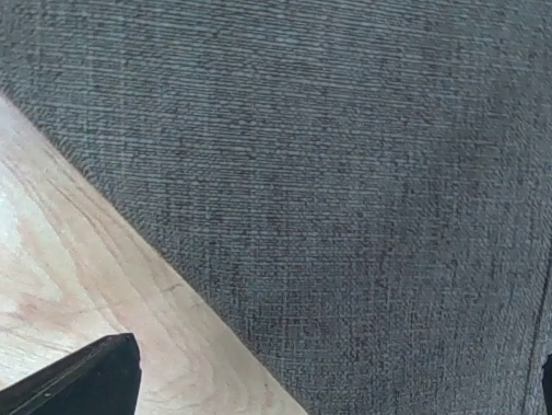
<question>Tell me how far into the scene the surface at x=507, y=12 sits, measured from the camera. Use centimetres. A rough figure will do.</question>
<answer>Approx. 18 centimetres</answer>
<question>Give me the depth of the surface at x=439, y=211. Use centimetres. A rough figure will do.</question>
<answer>Approx. 18 centimetres</answer>
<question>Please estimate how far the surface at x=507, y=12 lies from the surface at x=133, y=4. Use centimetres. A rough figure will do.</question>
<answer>Approx. 9 centimetres</answer>
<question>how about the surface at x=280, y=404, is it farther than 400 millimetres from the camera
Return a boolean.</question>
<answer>False</answer>
